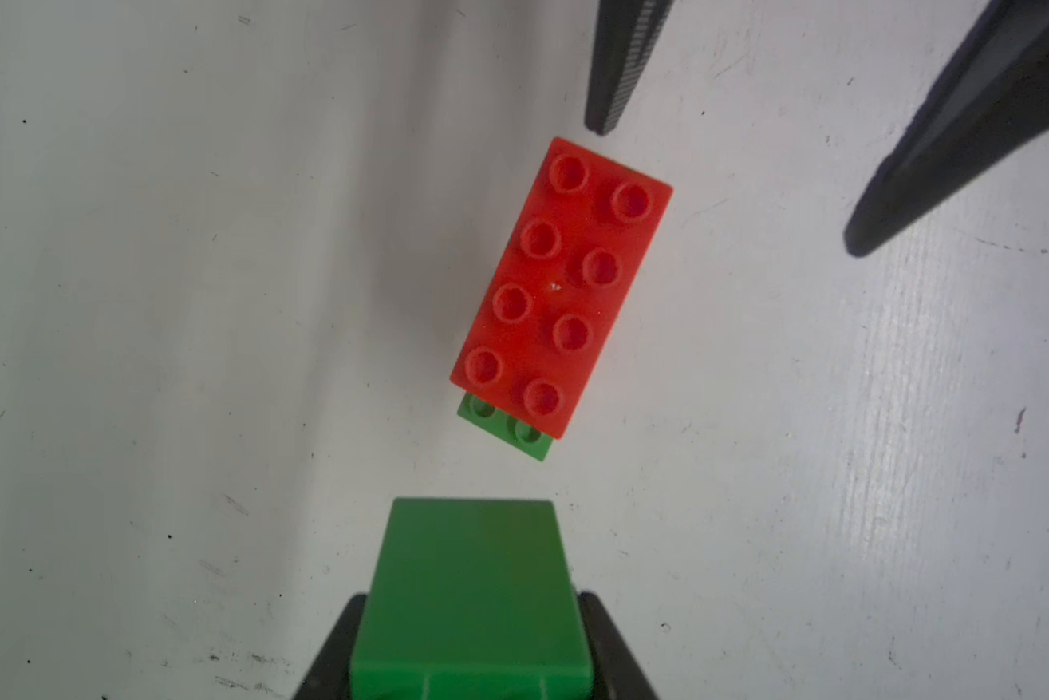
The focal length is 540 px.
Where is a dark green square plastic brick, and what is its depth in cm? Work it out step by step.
Position in the image: (473, 666)
Opposite edges: (354, 650), (587, 650)
Apparent size = 587 − 354 = 233 px
Actual size ≈ 3.0 cm
Distance = focal length × actual size / apparent size = 540 × 3.0 / 233 = 7.0 cm
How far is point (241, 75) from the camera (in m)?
0.30
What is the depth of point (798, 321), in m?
0.24
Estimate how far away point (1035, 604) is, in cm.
22.5
